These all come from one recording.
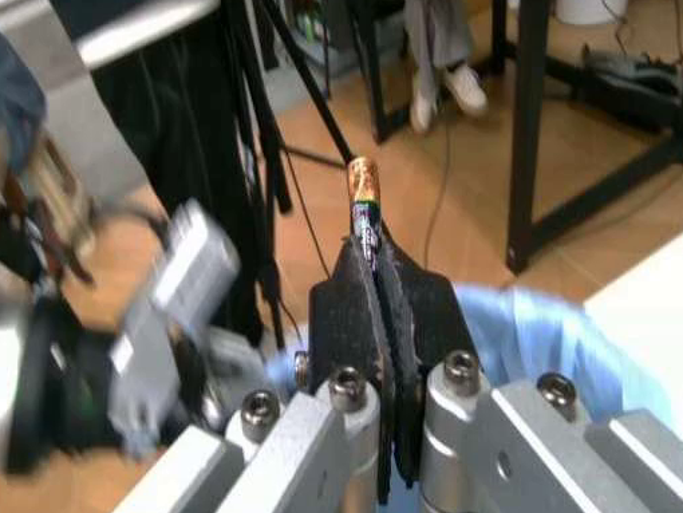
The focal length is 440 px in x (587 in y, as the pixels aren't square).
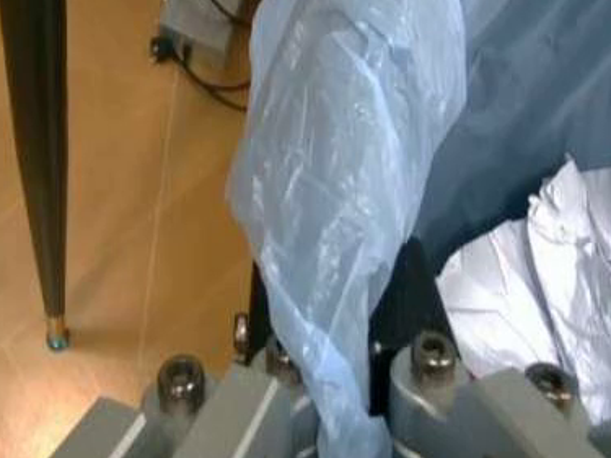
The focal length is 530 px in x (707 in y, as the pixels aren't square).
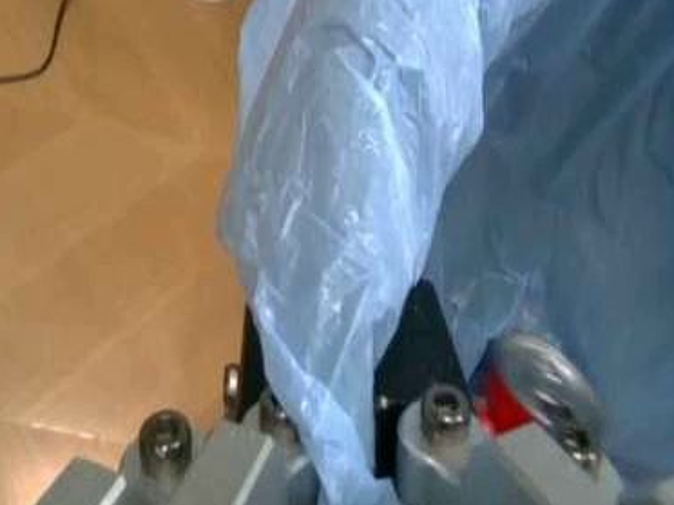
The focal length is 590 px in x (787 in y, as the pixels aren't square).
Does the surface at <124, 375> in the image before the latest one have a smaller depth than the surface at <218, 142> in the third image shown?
Yes.
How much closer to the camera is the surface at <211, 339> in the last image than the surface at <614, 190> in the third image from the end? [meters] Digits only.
0.6
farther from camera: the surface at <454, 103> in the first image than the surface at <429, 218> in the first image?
Yes.
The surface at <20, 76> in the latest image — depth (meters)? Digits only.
1.0
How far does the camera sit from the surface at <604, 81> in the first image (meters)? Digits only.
1.8
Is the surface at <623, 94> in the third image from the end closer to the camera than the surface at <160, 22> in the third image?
No.
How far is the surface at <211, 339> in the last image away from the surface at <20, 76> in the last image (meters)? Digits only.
0.5
